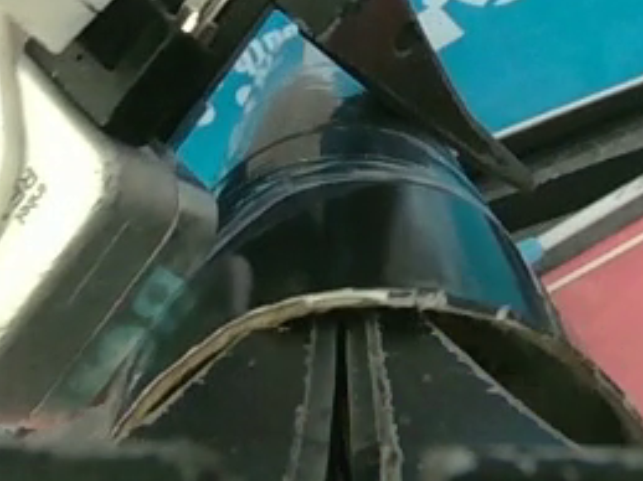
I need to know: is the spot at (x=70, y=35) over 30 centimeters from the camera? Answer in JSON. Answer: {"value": false}
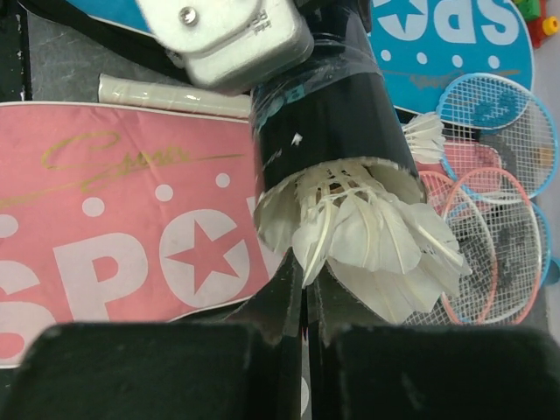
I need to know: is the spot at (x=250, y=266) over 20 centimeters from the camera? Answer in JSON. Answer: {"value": true}
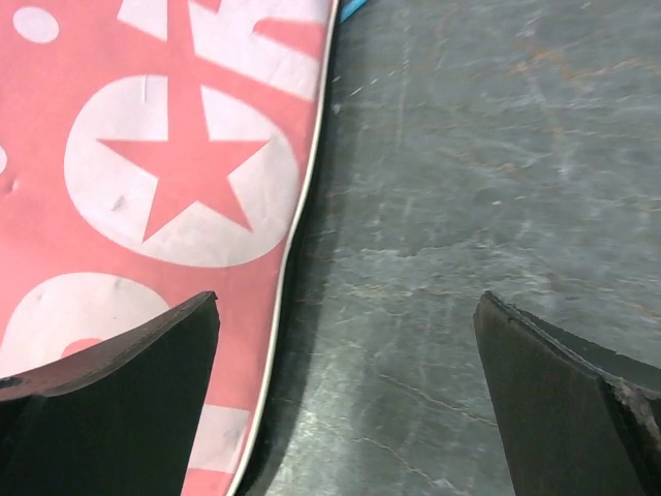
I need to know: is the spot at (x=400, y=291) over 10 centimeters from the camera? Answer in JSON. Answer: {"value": true}
